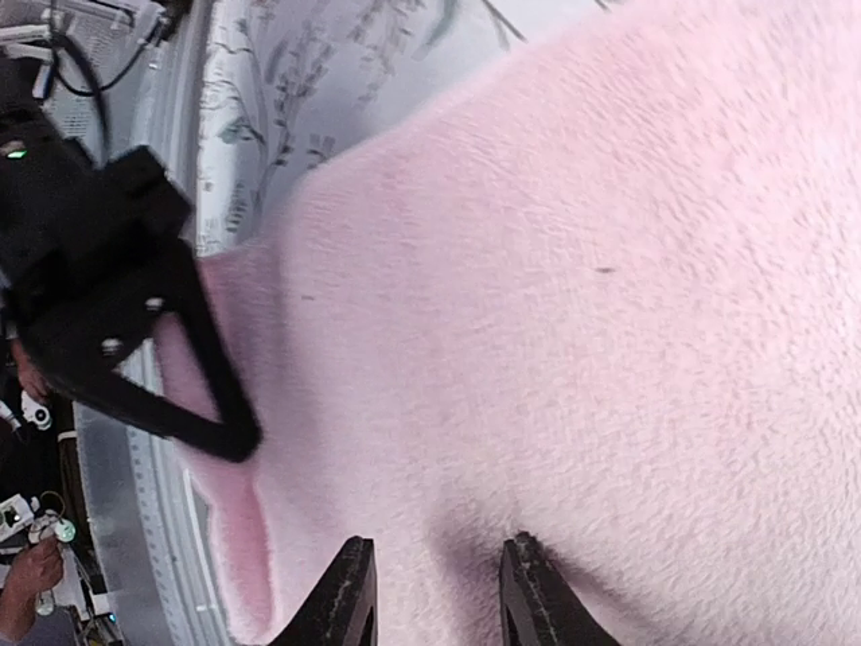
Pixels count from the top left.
Aligning the TCP with the plain pink terry towel @ x=557, y=312 requires a shift to the right.
Going by the hand-eye camera, the hand must shift toward the plain pink terry towel @ x=557, y=312 up.
To be level with the plain pink terry towel @ x=557, y=312, the gripper must still advance 1.1 inches.
